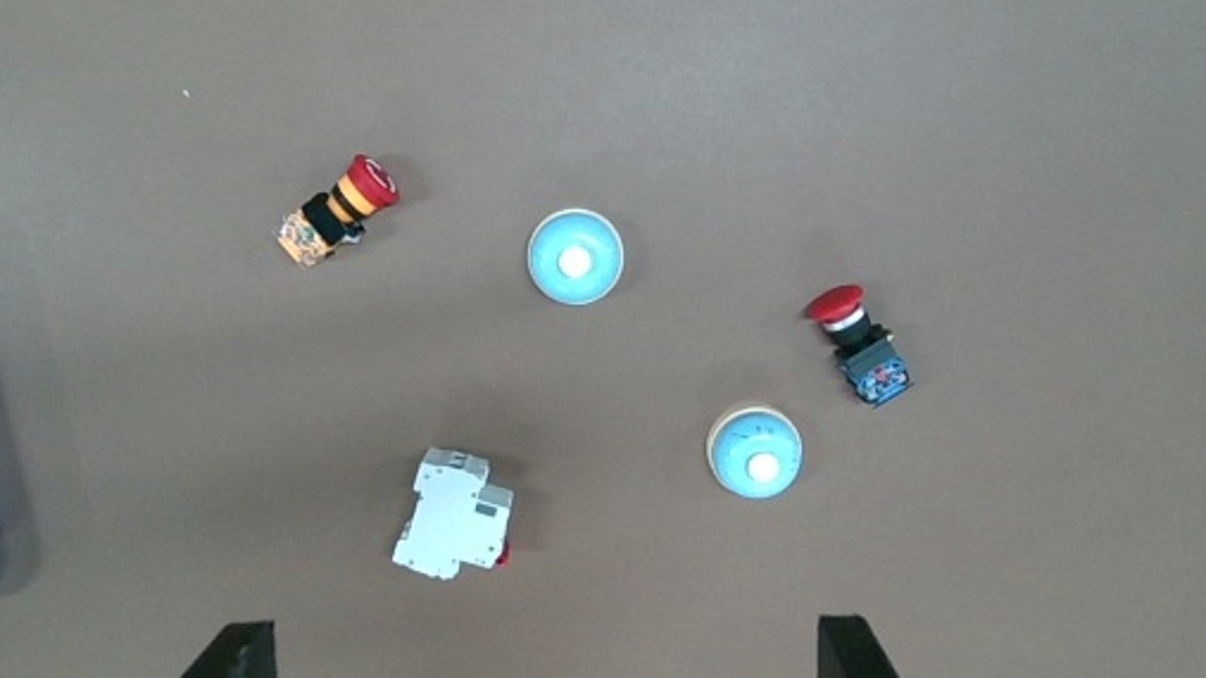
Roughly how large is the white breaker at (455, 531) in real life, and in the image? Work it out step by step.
Actual span ≈ 8.3 cm
Opposite edges: (442, 578), (477, 457)
Span in the image = √((477 - 442)² + (578 - 457)²) = 126 px
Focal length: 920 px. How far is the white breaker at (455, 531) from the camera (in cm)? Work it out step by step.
Distance from the camera = focal length · actual span / span in the image = 920 · 8.3 / 126 = 60.6 cm
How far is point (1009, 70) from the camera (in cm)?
60.7
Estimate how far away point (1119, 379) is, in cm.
63.9
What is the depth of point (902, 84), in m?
0.607
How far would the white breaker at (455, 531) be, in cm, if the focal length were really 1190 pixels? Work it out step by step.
Distance from the camera = focal length · actual span / span in the image = 1190 · 8.3 / 126 = 78.4 cm
